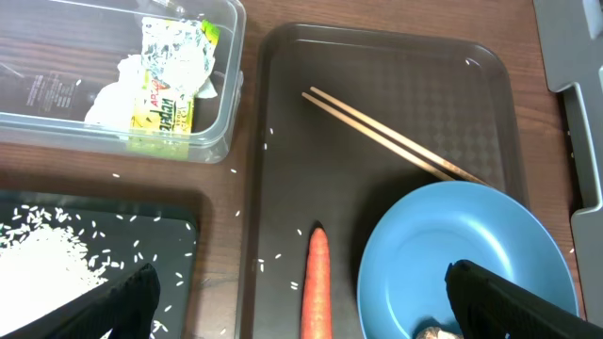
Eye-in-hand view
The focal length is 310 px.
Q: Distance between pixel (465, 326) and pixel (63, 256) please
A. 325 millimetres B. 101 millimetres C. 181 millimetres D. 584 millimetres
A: A
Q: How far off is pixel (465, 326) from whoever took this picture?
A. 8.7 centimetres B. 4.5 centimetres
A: A
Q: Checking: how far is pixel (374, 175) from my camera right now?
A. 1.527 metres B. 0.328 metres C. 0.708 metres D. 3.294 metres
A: B
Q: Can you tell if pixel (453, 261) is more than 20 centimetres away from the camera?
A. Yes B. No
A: A
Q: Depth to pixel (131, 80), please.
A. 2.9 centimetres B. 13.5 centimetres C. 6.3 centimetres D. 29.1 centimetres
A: D
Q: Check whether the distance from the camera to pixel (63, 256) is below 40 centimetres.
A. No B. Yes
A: B
